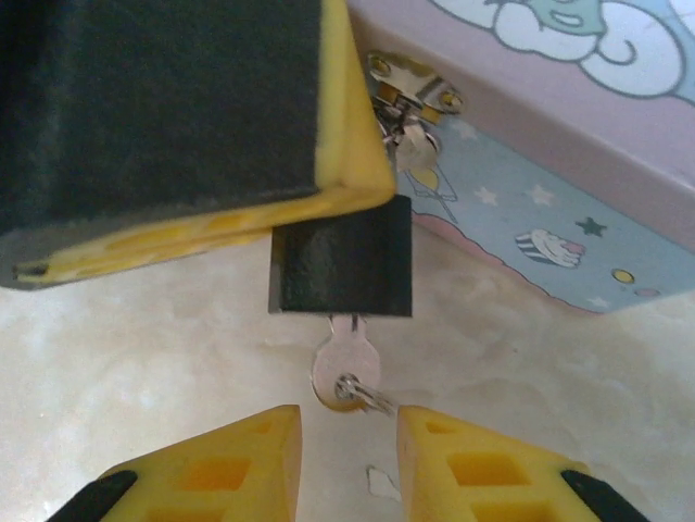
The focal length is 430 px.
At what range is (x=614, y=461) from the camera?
5.14 inches

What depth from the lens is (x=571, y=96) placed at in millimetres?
73

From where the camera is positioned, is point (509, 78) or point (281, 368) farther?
point (281, 368)

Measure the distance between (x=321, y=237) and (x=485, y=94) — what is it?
0.131ft

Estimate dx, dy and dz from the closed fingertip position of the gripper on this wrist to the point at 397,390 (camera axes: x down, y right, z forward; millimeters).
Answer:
(4, 15, 40)

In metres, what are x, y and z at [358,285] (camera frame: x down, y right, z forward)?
(0.004, 0.002, 0.085)

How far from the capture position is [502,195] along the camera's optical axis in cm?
10.3

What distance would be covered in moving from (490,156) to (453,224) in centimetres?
4.1

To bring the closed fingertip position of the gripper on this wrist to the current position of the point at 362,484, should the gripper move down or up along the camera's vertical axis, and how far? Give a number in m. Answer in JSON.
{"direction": "down", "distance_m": 0.030}

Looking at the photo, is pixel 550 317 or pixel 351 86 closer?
pixel 351 86

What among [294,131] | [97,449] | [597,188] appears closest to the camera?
[294,131]

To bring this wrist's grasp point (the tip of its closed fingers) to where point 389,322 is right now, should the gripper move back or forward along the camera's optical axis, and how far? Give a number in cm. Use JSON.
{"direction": "forward", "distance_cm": 4.6}

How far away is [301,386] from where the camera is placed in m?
0.13

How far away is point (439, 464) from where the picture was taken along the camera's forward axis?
66mm

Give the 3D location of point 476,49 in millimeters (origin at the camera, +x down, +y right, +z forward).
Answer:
(-38, 23, 74)

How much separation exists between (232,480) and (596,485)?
5.7 centimetres

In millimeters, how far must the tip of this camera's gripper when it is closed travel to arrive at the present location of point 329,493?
45

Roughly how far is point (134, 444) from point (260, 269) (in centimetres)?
6.4

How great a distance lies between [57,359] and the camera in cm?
13.1

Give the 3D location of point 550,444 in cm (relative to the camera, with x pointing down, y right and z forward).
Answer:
(5.5, 6.3, 13.1)

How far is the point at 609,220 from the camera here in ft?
0.30

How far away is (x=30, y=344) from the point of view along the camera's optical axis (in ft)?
0.43

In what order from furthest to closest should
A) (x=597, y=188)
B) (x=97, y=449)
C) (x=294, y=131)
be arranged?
(x=97, y=449) → (x=597, y=188) → (x=294, y=131)

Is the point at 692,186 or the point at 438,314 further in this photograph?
the point at 438,314

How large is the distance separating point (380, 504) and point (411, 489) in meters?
0.05

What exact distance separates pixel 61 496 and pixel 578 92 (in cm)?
16.3

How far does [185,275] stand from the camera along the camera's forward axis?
14.0 centimetres
